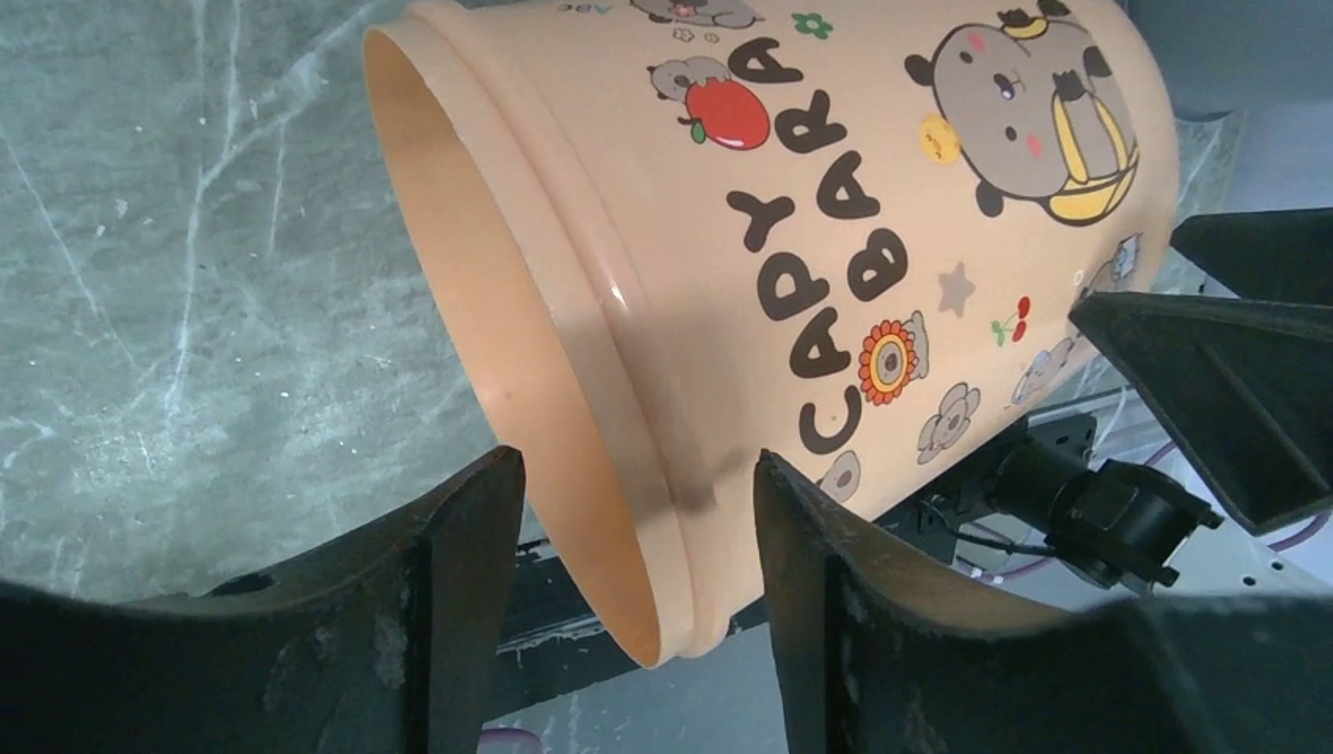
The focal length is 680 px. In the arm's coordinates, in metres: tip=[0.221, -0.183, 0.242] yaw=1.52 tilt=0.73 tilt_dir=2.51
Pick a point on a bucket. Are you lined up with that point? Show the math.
Bucket: pixel (775, 211)
Spot straight below the gripper: (636, 460)
Offset right in the image ≈ 0.042 m
Offset up in the image ≈ 0.052 m
Image right, in the arm's axes = (cos(yaw), sin(yaw)) = (cos(1.52), sin(1.52)) = (0.051, 0.999)
Image up, in the arm's axes = (-sin(yaw), cos(yaw)) = (-0.999, 0.051)
Move = offset right × image right + offset up × image up = 0.042 × (0.051, 0.999) + 0.052 × (-0.999, 0.051) = (-0.050, 0.045) m
New position = tip + move = (0.221, -0.183) + (-0.050, 0.045) = (0.171, -0.138) m
Length of the move = √((-0.050)² + 0.045²) = 0.067 m
Lined up (within 0.02 m)? 0.067 ≥ 0.02, so no
